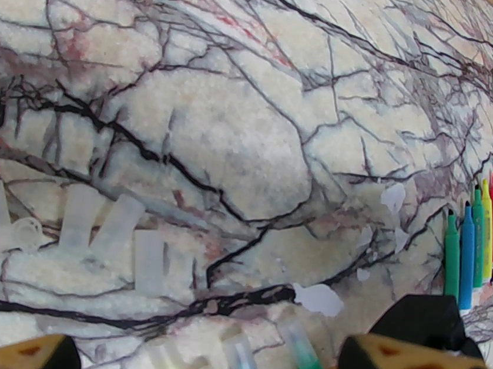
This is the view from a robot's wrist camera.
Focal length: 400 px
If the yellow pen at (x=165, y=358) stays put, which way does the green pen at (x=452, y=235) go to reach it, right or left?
Left.
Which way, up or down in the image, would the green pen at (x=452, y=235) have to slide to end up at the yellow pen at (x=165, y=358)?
Down.
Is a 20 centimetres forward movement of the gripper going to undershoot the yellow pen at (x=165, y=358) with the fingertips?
No.
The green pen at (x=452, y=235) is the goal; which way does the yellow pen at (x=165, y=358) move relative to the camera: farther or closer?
Farther.
